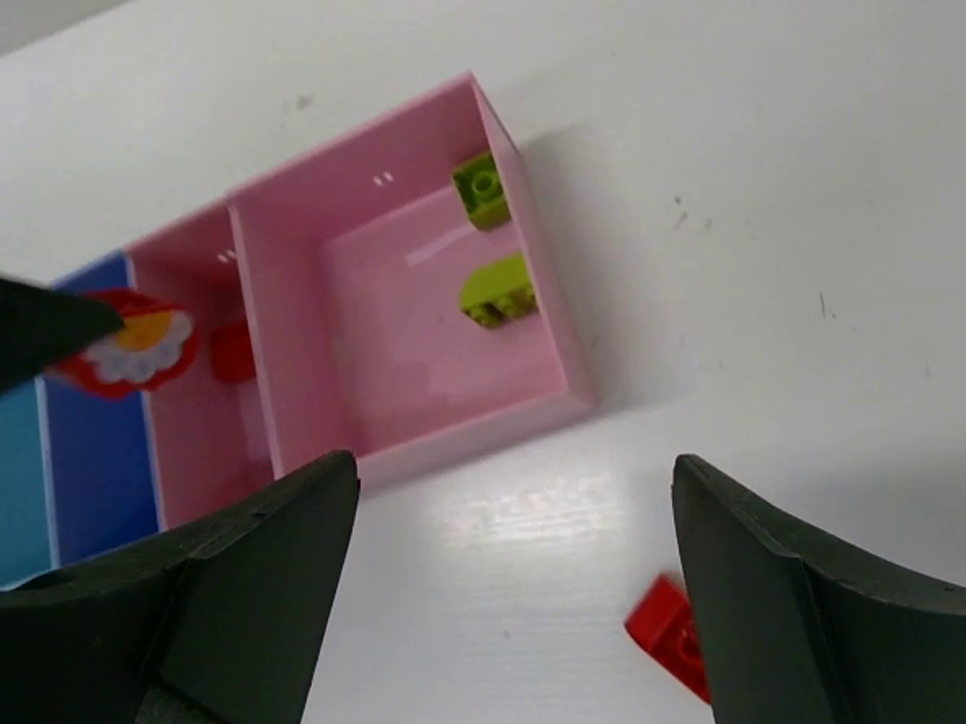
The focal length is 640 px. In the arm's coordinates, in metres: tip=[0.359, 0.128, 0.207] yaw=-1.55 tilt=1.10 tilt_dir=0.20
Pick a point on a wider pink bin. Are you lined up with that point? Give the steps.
Wider pink bin: at (346, 253)
Going straight down, the gripper lands at: (649, 493)
Offset right in the picture ≈ -0.180 m
Offset up in the picture ≈ 0.148 m
Picture right, in the arm's axes = (cos(yaw), sin(yaw)) = (cos(-1.55), sin(-1.55)) = (0.021, -1.000)
Picture up, in the arm's axes = (-sin(yaw), cos(yaw)) = (1.000, 0.021)
Move = offset right × picture right + offset up × picture up = -0.180 × (0.021, -1.000) + 0.148 × (1.000, 0.021) = (0.144, 0.183) m
New position = tip + move = (0.359, 0.128) + (0.144, 0.183) = (0.503, 0.311) m
Length of the move = √(0.144² + 0.183²) = 0.233 m
Lined up (within 0.02 m)? 0.233 ≥ 0.02, so no
